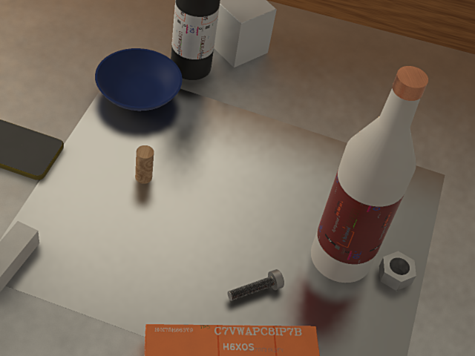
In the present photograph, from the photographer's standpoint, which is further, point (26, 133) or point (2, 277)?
point (26, 133)

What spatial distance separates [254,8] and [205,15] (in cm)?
10.4

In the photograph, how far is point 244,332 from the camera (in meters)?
0.855

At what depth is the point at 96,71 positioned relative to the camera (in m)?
1.090

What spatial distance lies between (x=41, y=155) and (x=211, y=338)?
1.119ft

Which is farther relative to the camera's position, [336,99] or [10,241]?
[336,99]

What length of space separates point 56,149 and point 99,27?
10.12 inches

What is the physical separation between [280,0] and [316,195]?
0.507 metres

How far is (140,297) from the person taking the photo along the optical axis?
0.907 metres

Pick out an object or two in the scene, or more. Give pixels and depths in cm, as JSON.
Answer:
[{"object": "bolt", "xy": [258, 285], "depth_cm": 91.8}, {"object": "nut", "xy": [400, 264], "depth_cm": 97.2}]

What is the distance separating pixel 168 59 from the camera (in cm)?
112.4

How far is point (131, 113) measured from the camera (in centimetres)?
108.9

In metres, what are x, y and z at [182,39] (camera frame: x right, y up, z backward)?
(-0.076, 0.190, -1.094)

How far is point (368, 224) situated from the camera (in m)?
0.864

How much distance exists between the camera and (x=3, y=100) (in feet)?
3.526

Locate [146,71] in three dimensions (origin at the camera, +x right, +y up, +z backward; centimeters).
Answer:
(-12.9, 15.2, -113.5)

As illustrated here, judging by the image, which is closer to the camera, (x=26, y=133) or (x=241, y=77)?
(x=26, y=133)

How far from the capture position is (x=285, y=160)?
1.069 meters
